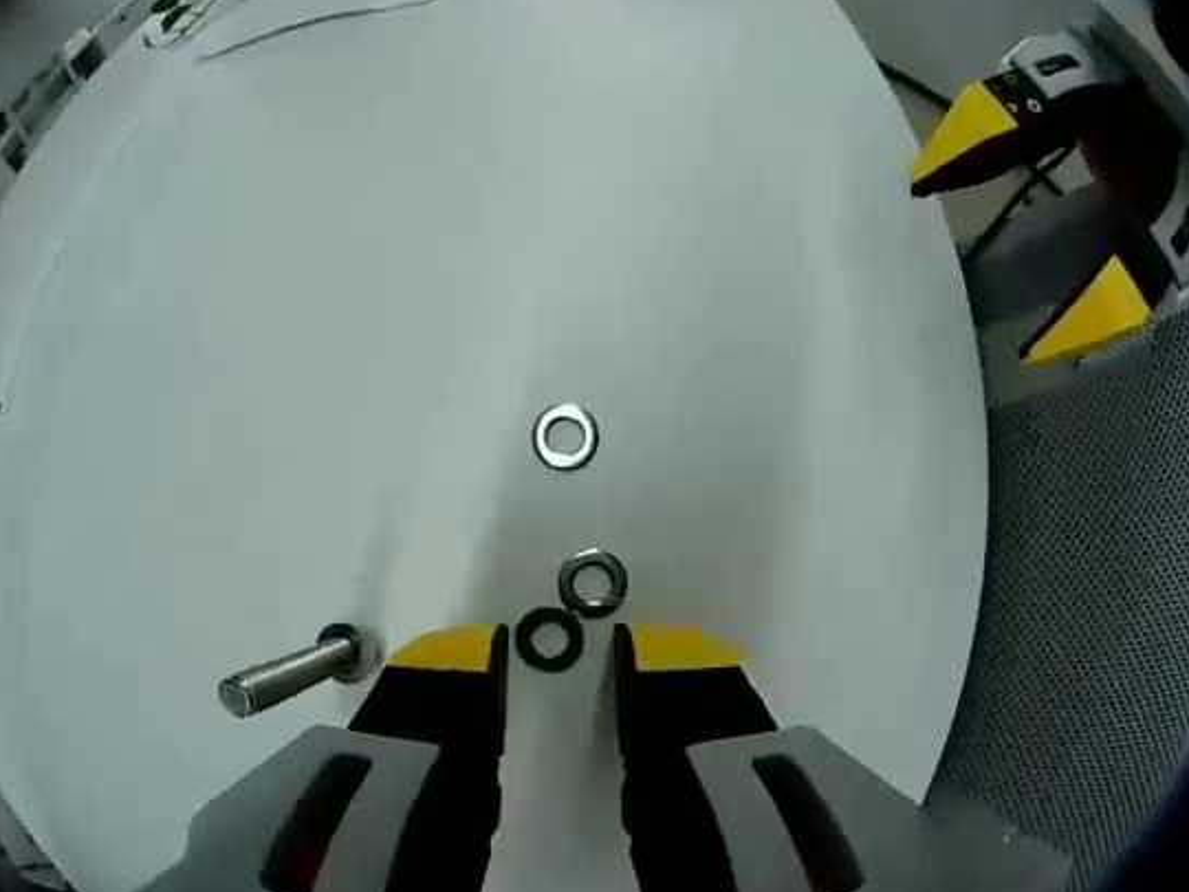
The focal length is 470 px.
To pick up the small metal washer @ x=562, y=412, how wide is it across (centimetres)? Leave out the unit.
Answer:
1.9
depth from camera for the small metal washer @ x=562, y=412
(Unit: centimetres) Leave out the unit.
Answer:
13.8
